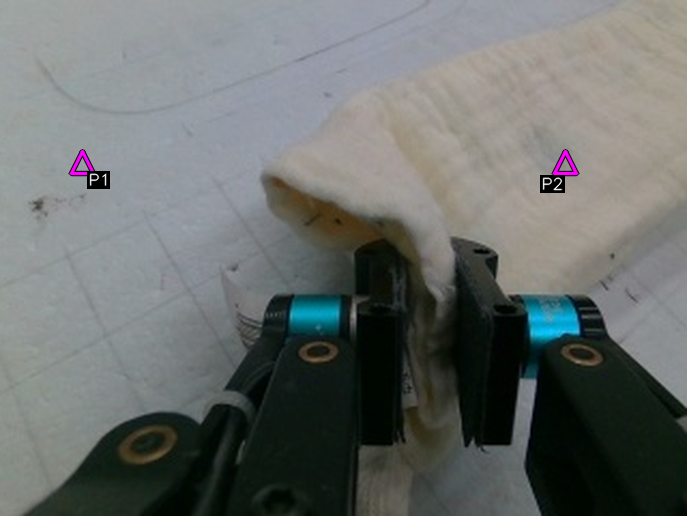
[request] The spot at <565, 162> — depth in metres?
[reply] 0.121m
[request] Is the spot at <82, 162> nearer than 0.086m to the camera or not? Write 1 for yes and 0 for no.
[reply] 0
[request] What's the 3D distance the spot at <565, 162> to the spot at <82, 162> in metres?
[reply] 0.131m
